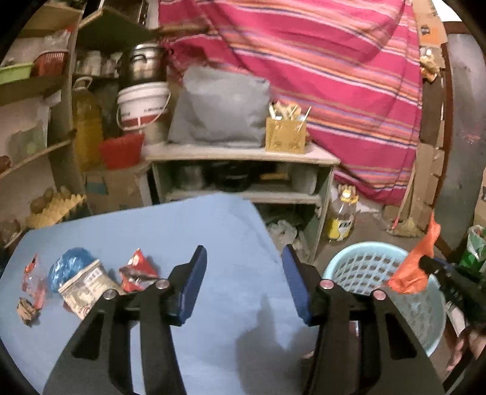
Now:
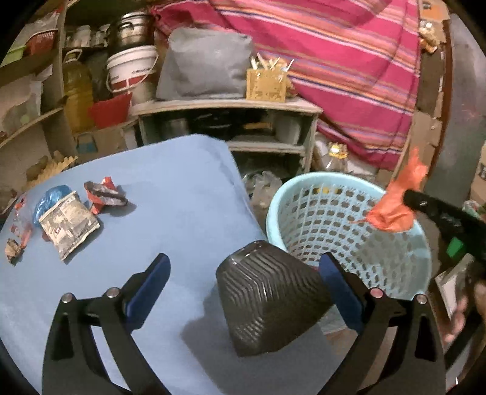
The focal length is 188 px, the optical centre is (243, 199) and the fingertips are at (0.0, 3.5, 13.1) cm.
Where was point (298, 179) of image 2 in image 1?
[341, 254]
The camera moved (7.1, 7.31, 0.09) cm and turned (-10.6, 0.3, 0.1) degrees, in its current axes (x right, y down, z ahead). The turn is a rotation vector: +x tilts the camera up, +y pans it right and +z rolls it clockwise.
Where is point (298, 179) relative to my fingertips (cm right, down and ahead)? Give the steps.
Match in image 1: (341, 254)
Lens distortion: too large to triangulate
Depth ≈ 27.6 cm
Right of the camera ≈ 8.4 cm
Down from the camera ≈ -3.0 cm
Offset = (right, down, depth) − fingertips = (8.4, -3.0, 27.6) − (0.0, 3.5, 13.1) = (8.4, -6.5, 14.5) cm
Is that point where the fingertips would close? no
